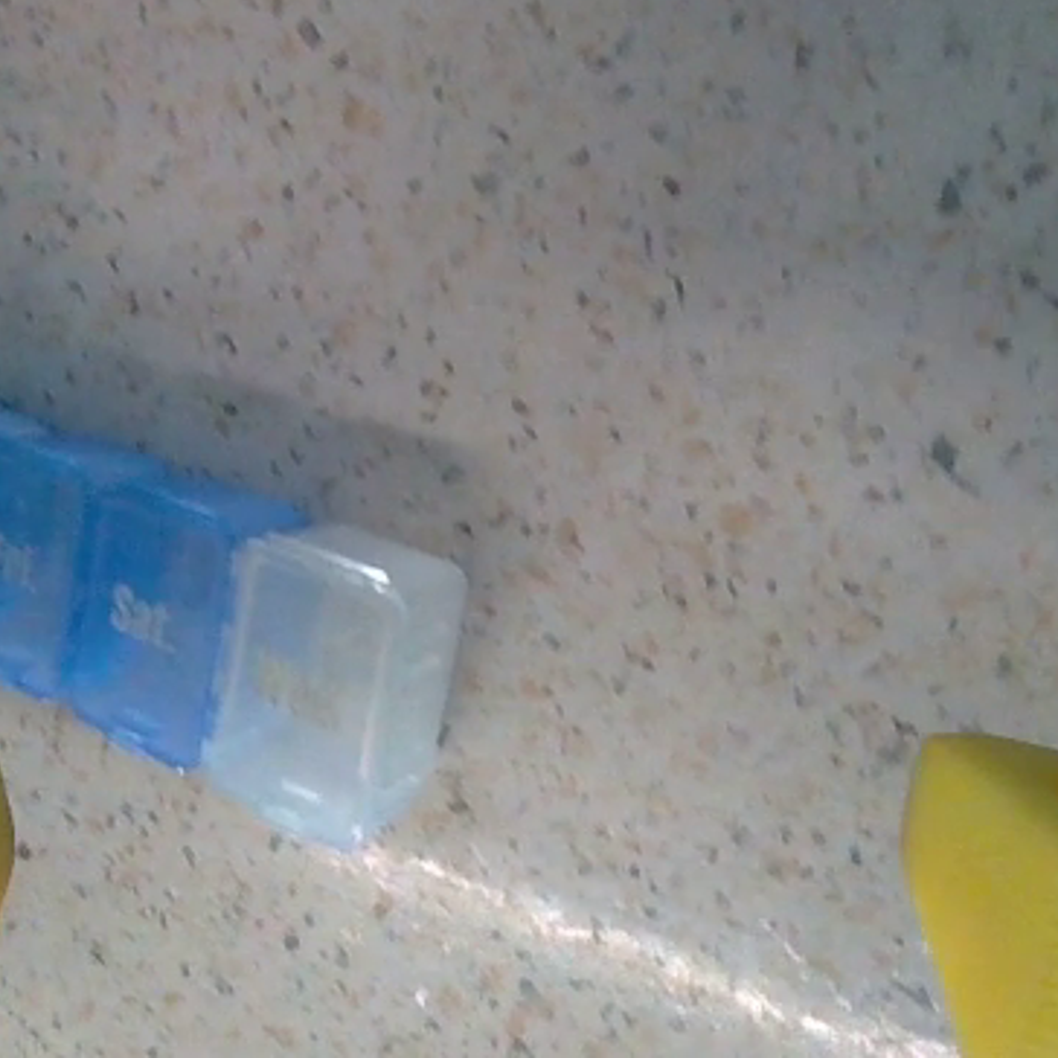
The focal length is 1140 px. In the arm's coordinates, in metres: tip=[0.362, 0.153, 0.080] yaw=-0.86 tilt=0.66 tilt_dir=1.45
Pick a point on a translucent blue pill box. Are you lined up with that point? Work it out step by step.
Translucent blue pill box: at (248, 643)
Where the gripper would land if lowered straight down: (687, 629)
Offset right in the image ≈ -0.057 m
Offset up in the image ≈ -0.003 m
Image right, in the arm's axes = (cos(yaw), sin(yaw)) = (cos(-0.86), sin(-0.86)) = (0.652, -0.758)
Image up, in the arm's axes = (-sin(yaw), cos(yaw)) = (0.758, 0.652)
Move = offset right × image right + offset up × image up = -0.057 × (0.652, -0.758) + (-0.003) × (0.758, 0.652) = (-0.039, 0.041) m
New position = tip + move = (0.362, 0.153) + (-0.039, 0.041) = (0.323, 0.194) m
Length of the move = √((-0.039)² + 0.041²) = 0.057 m
Lined up (within 0.02 m)? 0.057 ≥ 0.02, so no
